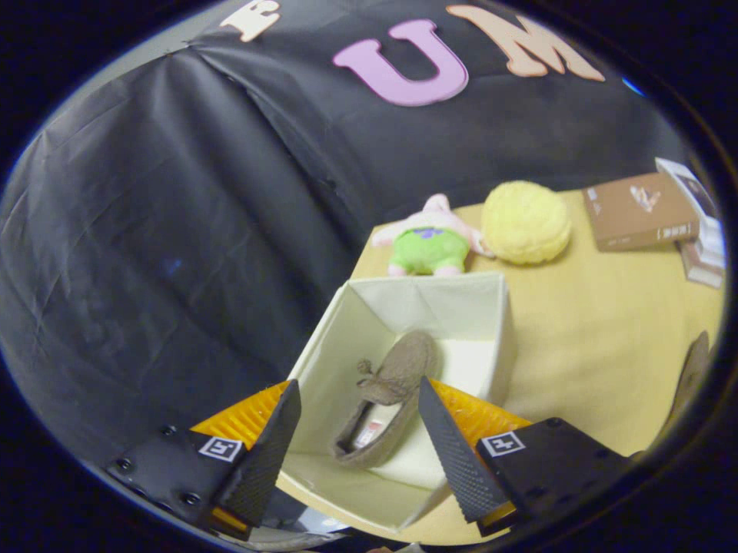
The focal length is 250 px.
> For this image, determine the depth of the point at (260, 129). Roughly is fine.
60 centimeters
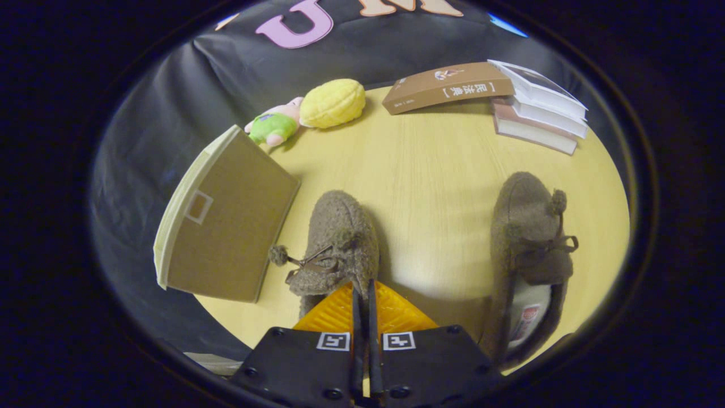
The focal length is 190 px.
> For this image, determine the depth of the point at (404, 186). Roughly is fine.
26 centimeters
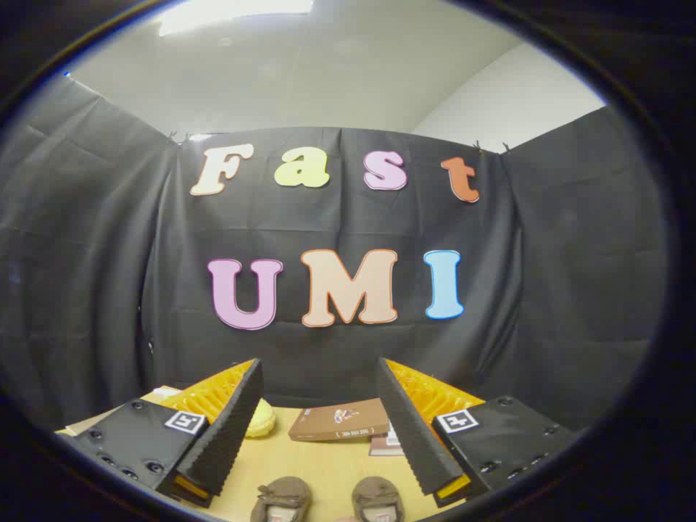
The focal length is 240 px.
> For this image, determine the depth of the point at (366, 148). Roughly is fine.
101 centimeters
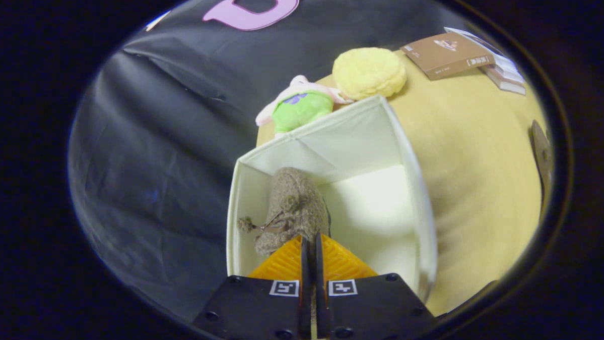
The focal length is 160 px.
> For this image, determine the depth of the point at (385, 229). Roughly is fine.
21 centimeters
